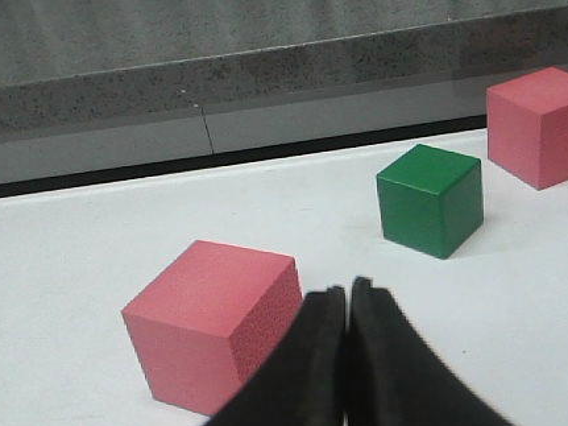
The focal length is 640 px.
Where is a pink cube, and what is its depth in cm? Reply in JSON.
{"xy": [215, 313], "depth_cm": 29.7}
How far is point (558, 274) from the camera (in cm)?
37.4
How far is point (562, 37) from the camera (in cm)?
50.6
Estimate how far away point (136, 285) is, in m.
0.421
